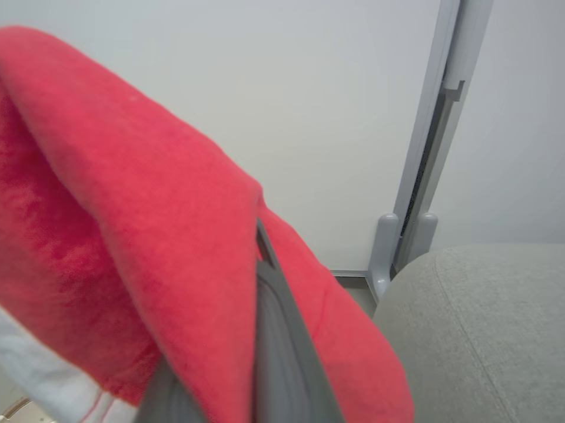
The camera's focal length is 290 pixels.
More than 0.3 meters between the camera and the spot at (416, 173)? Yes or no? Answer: Yes
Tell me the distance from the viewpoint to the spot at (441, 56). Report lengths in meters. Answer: It's 0.484 meters away.
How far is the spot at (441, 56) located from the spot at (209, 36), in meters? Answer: I get 0.374 meters.
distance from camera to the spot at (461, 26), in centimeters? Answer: Close to 46.5 centimeters.
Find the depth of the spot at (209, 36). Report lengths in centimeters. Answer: The spot at (209, 36) sits about 45.0 centimeters away.
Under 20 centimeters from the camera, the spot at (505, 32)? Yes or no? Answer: No
